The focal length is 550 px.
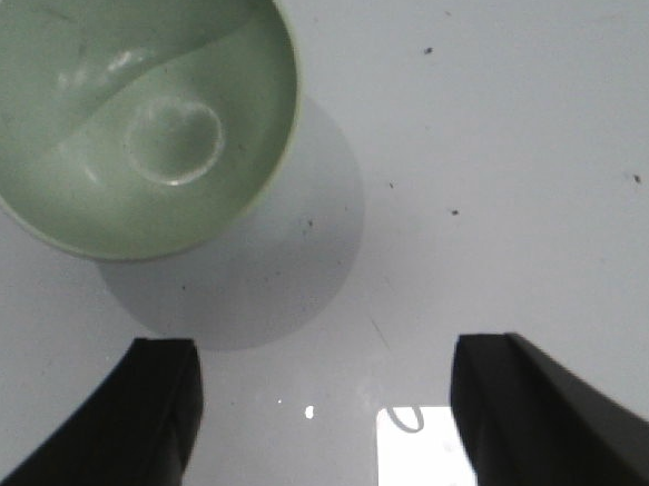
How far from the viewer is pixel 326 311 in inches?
10.43

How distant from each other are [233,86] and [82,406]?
20.1 cm

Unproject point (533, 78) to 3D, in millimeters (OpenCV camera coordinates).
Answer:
(105, -83, 277)

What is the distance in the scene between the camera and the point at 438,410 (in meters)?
0.259

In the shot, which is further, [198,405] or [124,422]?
[198,405]

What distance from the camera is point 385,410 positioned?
26.0 cm

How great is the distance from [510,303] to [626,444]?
0.194 m

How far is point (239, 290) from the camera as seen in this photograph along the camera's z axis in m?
0.266

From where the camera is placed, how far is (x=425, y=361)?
262 mm

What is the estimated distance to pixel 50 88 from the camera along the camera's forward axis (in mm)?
251

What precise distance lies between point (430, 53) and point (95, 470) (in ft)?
0.832

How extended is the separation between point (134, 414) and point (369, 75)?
0.744 feet

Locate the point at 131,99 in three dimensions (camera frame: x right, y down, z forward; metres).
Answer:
(-0.098, -0.073, 0.277)

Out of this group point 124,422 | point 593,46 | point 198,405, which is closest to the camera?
point 124,422

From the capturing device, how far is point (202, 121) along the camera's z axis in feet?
0.904

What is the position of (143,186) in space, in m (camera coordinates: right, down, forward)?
(-0.091, -0.028, 0.272)

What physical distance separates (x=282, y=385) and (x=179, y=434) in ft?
0.559

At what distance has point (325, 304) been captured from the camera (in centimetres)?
26.5

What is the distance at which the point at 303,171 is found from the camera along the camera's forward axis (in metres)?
0.272

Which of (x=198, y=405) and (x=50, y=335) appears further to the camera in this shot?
(x=50, y=335)

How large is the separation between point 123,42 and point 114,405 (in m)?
0.221

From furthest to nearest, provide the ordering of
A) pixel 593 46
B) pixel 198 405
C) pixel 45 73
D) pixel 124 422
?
1. pixel 593 46
2. pixel 45 73
3. pixel 198 405
4. pixel 124 422
